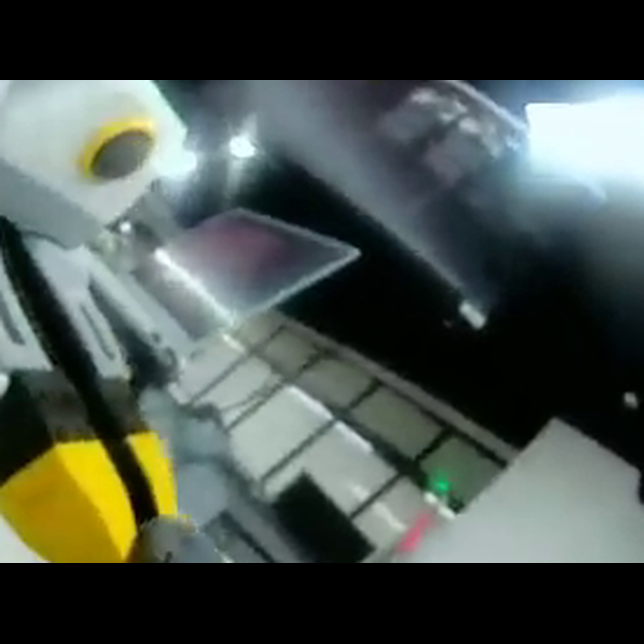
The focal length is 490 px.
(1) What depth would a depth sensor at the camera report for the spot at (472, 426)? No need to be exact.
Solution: ~158 in.
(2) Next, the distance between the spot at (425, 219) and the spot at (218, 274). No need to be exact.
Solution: ~12 in.
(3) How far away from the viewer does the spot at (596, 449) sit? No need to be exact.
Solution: ~115 in.
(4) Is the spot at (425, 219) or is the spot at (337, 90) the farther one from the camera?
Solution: The spot at (337, 90).
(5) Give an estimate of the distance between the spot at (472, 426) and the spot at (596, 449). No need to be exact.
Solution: ~49 in.
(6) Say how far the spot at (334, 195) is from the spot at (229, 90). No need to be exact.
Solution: ~12 in.
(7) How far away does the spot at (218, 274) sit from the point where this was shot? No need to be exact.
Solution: ~26 in.
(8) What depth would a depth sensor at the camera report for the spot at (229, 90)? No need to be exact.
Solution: ~31 in.
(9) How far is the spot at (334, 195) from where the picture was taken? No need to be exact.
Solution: ~27 in.
